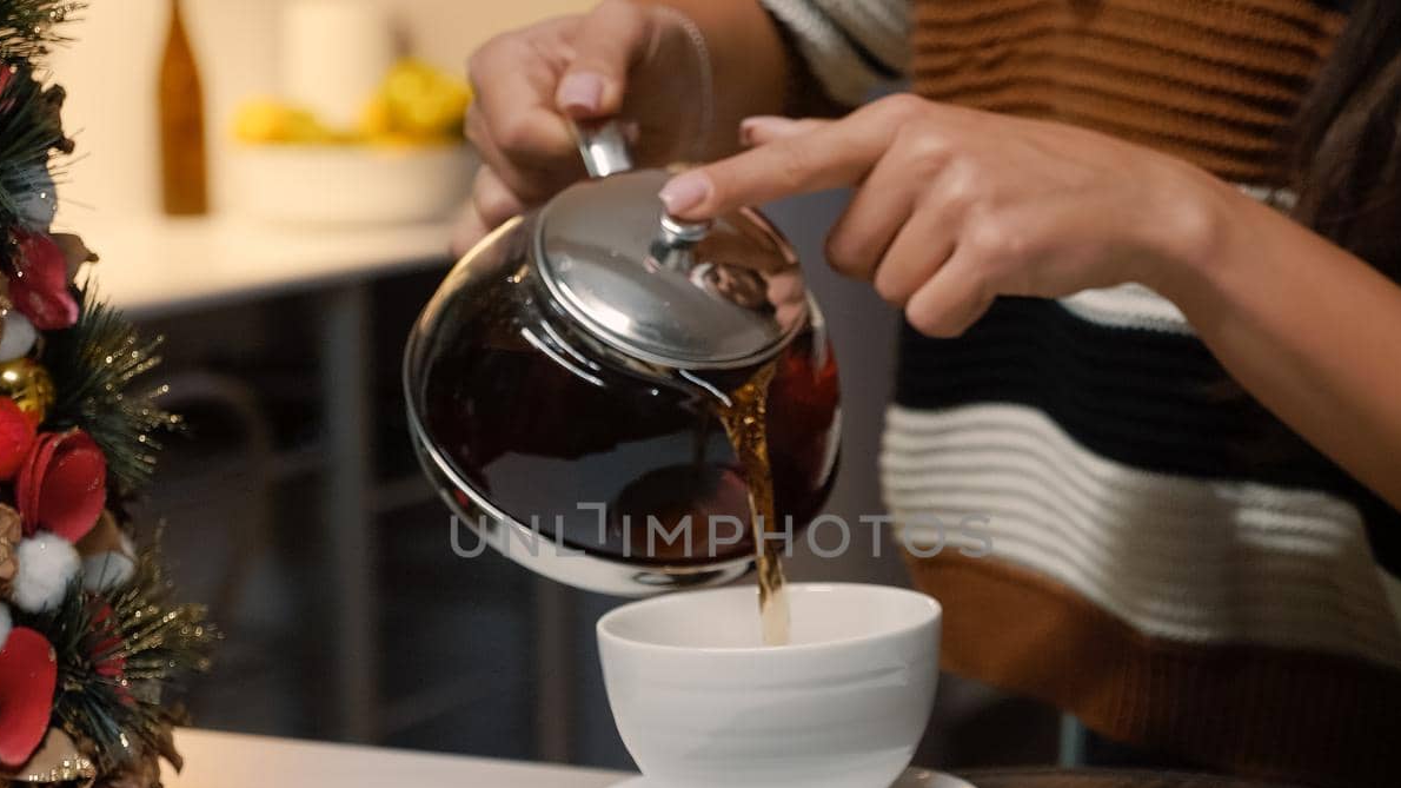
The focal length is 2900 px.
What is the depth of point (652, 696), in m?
0.902
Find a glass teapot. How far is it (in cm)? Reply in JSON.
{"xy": [622, 383], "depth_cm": 93.8}
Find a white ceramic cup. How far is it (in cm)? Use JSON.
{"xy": [772, 704], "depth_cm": 88.8}
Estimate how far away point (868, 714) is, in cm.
90.1
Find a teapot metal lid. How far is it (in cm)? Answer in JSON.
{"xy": [665, 270], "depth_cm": 92.7}
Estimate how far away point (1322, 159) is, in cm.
117.4
